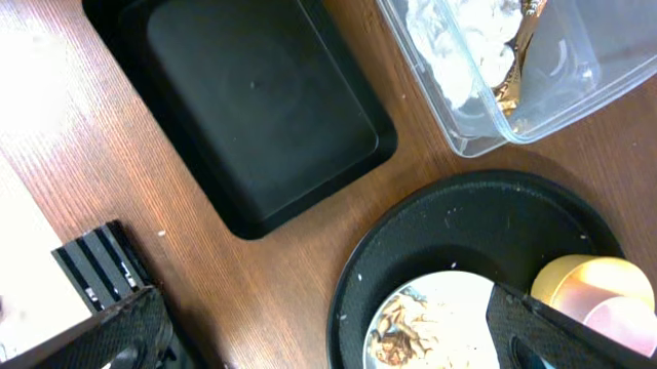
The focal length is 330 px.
Where in the image can you see a black tray? It may not be in the frame, in which case answer NOT_FOUND.

[258, 114]

